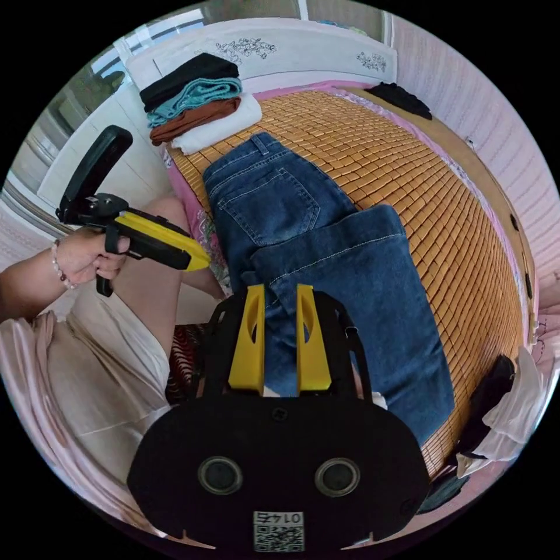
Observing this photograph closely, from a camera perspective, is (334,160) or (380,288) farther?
(334,160)

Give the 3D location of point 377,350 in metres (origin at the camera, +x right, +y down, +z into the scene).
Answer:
(0.158, 0.103, 0.220)

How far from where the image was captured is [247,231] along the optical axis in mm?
255

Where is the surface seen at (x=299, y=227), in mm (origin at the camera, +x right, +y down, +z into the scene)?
(36, -94, 259)

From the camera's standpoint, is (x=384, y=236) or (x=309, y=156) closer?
(x=384, y=236)

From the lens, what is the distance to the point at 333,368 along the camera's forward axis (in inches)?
2.48

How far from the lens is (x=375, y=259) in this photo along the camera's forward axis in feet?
0.767

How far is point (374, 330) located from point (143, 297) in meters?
0.396

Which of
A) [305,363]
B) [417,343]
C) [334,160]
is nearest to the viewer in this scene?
[305,363]

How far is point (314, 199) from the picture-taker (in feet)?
0.861

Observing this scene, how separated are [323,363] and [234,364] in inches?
1.53

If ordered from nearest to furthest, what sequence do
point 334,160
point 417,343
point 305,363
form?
point 305,363 < point 417,343 < point 334,160

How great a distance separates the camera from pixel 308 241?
0.831 feet

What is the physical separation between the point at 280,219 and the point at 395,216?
20.5 cm

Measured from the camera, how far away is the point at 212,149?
378 mm

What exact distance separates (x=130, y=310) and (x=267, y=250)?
252 mm

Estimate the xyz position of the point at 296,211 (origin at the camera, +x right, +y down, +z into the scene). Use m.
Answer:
(0.032, -0.124, 0.261)

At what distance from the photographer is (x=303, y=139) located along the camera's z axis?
1.160 feet

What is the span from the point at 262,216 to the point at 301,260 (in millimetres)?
100

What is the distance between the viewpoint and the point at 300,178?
0.268 meters

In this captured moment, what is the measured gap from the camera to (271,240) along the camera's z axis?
0.255 metres

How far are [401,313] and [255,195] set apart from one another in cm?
32.1
